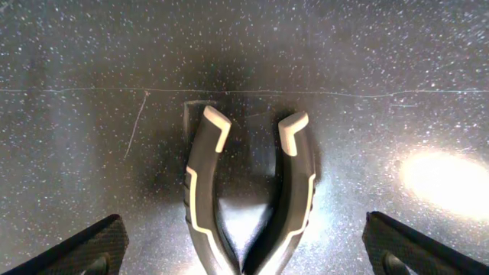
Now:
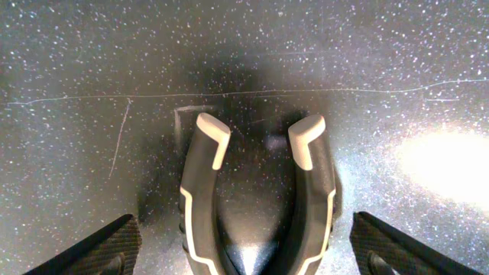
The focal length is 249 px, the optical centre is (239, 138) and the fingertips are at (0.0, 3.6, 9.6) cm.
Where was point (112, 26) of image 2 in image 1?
[137, 31]
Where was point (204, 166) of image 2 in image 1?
[208, 149]
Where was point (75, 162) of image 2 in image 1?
[96, 143]
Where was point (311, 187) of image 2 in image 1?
[295, 171]
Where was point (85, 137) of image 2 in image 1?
[106, 122]
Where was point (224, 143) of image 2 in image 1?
[226, 130]
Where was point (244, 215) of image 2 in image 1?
[238, 196]
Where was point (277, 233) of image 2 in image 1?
[266, 213]
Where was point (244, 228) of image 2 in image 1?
[238, 207]
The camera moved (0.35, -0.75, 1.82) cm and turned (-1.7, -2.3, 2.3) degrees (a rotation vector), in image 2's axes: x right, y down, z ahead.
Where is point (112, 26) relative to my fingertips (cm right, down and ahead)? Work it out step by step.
Same point in image 1: (137, 31)
Lens distortion: small
Corrected for the turn = (137, 31) rotated by (1.7, 2.3, -2.3) degrees = (143, 28)
Disparity in x = 143 - 112 = 31 px
Pixels from centre = 143 - 239 = -96 px
Depth = (focal length × move right - pixels from centre × move ahead) / disparity = (249 × 0.35 - (-96) × 1.82) / 31 = (87.15 - (-174.72)) / 31 = 261.87 / 31 = 8.4 cm
Right of the camera = (x - centre x) × depth / focal length = (112 - 239) × 8.4 / 249 = -4.3 cm
Down from the camera = (y - centre y) × depth / focal length = (26 - 138) × 8.4 / 249 = -3.8 cm
From the fingertips = (right, down, depth) - fingertips = (-4.3, -3.8, 8.4) - (0.0, 3.6, 9.6) = (-4.3, -7.4, -1.2) cm
If I closed now, would that point be between the fingertips? no
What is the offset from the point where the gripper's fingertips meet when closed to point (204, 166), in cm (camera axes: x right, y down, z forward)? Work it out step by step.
Same point in image 1: (208, 149)
Lens distortion: small
Corrected for the turn = (208, 149) rotated by (1.7, 2.3, -2.3) degrees = (218, 143)
Disparity in y = 143 - 166 = -23 px
Pixels from centre = 143 - 138 = 5 px
Depth = (focal length × move down - pixels from centre × move ahead) / disparity = (249 × (-0.75) - 5 × 1.82) / (-23) = (-186.75 - 9.1) / (-23) = -195.85 / (-23) = 8.5 cm
Right of the camera = (x - centre x) × depth / focal length = (204 - 239) × 8.5 / 249 = -1.2 cm
Down from the camera = (y - centre y) × depth / focal length = (166 - 138) × 8.5 / 249 = 1.0 cm
From the fingertips = (right, down, depth) - fingertips = (-1.2, 1.0, 8.5) - (0.0, 3.6, 9.6) = (-1.2, -2.6, -1.1) cm
If I closed now, would that point be between the fingertips? no
